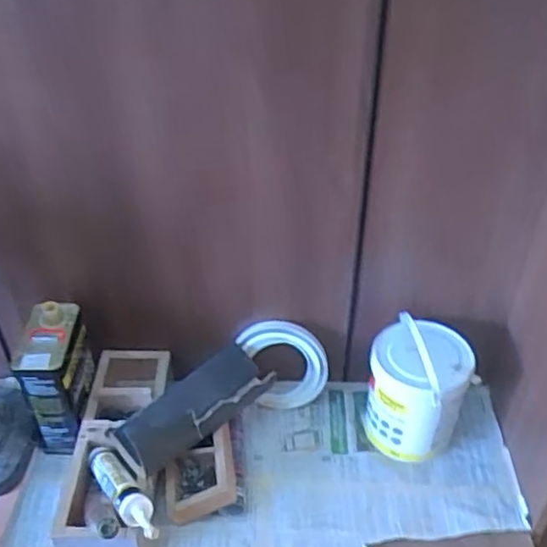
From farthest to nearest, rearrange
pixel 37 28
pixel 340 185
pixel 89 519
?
pixel 340 185 > pixel 37 28 > pixel 89 519

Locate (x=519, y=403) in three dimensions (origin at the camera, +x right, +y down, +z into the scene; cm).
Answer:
(44.6, 23.7, 119.9)

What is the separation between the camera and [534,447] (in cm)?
117.1

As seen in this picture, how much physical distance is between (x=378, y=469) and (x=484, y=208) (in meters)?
0.506

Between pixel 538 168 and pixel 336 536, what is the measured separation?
69.6cm

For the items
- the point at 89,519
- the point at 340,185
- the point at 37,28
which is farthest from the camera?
the point at 340,185

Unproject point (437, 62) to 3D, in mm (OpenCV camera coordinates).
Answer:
(248, -319, 1039)

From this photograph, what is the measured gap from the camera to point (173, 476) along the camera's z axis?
115.5 cm

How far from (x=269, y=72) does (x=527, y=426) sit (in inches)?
31.72

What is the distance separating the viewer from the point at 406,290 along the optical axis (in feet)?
4.184

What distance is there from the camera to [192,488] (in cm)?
114.4

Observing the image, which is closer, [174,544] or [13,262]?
[174,544]

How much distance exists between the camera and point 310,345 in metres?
1.276

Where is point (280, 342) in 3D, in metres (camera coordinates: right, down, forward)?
(0.014, 0.135, 1.274)

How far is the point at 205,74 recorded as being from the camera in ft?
4.139

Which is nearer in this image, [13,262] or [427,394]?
[427,394]

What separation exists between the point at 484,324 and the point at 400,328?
15.4cm

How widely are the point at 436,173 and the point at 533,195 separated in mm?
164

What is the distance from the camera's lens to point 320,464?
1208 millimetres

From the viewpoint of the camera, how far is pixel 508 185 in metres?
1.140

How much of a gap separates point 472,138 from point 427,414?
0.466 m

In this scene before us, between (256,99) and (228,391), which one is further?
(256,99)

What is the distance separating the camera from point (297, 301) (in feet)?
4.759
